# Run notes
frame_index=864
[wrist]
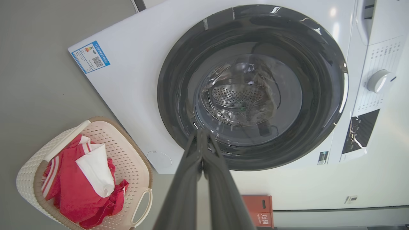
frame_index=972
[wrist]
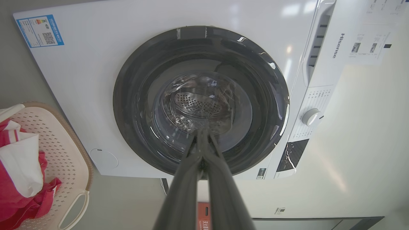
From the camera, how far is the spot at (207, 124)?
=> 513 millimetres.
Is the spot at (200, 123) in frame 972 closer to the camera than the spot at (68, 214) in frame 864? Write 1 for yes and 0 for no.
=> 0
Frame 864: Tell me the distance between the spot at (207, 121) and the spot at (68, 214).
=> 403 millimetres.
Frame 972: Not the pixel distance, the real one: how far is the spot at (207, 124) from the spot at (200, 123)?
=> 22 millimetres.
